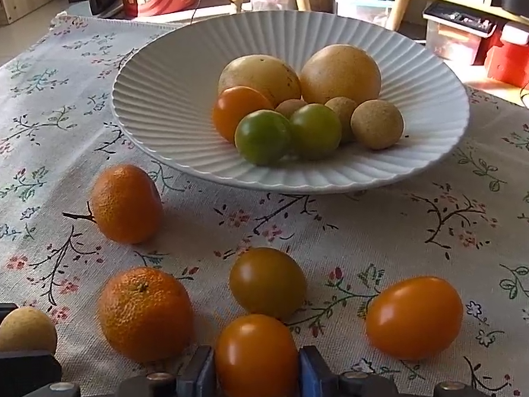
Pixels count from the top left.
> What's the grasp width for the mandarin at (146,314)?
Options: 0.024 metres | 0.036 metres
0.036 metres
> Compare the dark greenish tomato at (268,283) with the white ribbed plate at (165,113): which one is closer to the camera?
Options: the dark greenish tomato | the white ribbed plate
the dark greenish tomato
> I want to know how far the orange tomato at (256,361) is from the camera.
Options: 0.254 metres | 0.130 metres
0.130 metres
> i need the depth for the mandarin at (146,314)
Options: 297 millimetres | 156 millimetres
156 millimetres
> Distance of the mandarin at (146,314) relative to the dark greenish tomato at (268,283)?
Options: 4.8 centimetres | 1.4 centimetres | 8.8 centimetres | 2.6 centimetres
4.8 centimetres
